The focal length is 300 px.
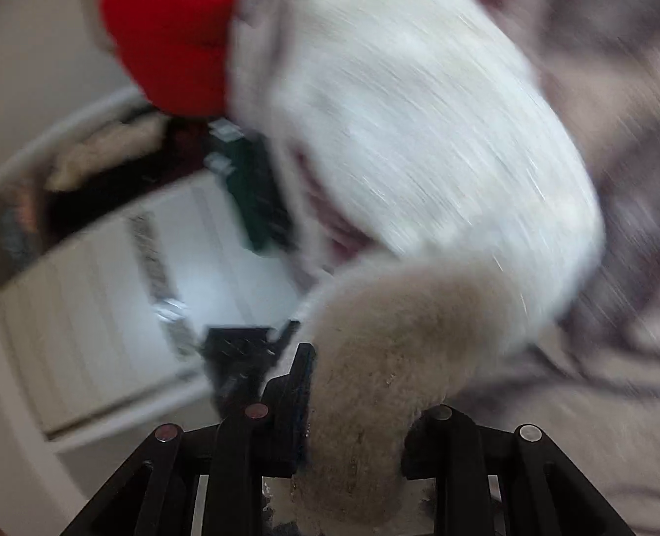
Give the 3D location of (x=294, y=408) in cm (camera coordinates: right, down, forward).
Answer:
(-1.1, 4.3, 8.6)

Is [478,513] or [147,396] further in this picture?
[147,396]

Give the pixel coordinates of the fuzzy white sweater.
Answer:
(424, 139)

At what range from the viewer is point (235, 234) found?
5.374 ft

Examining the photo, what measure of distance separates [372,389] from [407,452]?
0.079 ft

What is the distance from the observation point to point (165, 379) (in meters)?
1.452

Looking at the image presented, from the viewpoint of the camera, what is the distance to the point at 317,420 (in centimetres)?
8.9

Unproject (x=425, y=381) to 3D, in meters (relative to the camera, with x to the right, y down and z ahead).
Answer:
(0.032, 0.039, 0.094)

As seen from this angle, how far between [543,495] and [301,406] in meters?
0.076

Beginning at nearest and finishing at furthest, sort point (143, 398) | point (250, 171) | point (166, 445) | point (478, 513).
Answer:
point (478, 513) < point (166, 445) < point (250, 171) < point (143, 398)

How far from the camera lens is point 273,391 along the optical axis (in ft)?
0.313

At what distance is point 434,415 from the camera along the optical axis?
8.0 cm

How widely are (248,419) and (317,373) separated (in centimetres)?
3.1

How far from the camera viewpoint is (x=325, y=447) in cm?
8.4

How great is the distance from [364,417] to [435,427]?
0.073ft

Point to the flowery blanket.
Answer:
[645,385]

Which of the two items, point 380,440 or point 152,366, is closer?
point 380,440

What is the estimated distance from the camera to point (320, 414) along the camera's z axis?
0.296 ft

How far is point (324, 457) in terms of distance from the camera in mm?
83
